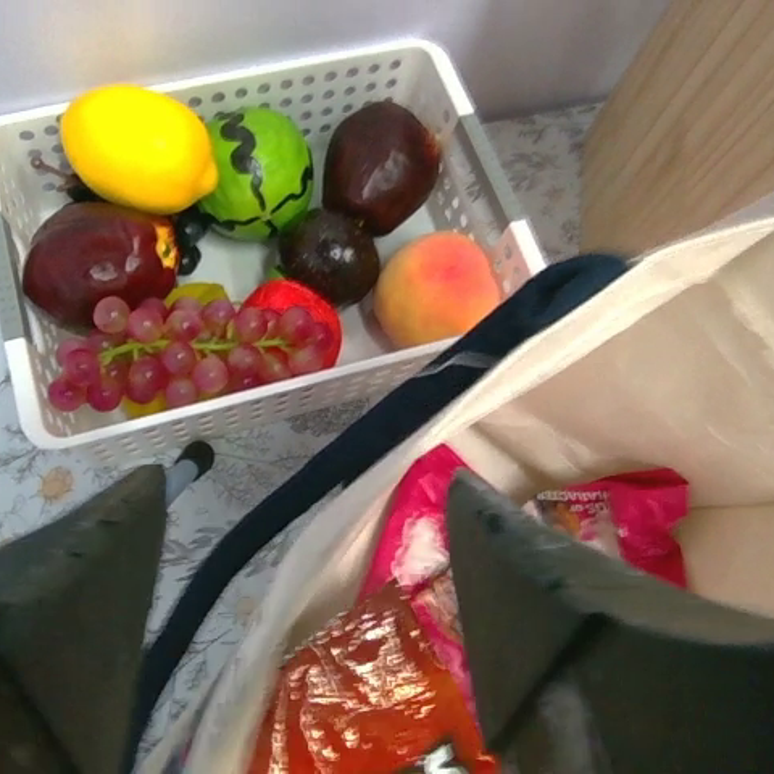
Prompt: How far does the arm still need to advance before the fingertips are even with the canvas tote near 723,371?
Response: Approx. 74 mm.

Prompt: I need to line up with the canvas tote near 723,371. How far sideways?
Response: 141 mm to the right.

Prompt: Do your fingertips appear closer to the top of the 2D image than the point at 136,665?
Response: Yes.

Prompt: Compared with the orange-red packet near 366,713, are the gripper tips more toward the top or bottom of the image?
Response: Top.

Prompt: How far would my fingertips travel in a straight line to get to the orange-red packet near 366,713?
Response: Approx. 221 mm.

